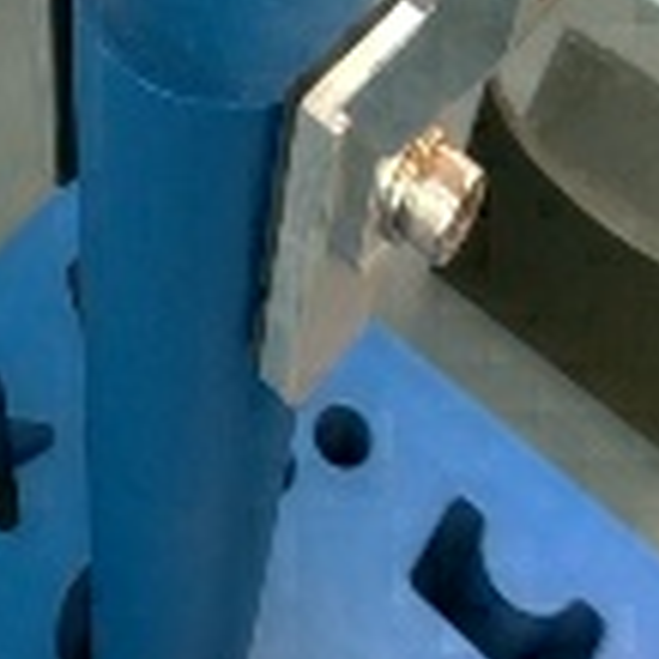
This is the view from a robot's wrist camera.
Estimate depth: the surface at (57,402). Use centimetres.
28.1

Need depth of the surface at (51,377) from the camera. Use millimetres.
284

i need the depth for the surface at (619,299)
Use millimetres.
363

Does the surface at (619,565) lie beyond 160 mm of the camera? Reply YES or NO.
YES

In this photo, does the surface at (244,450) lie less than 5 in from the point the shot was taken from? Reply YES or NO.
NO

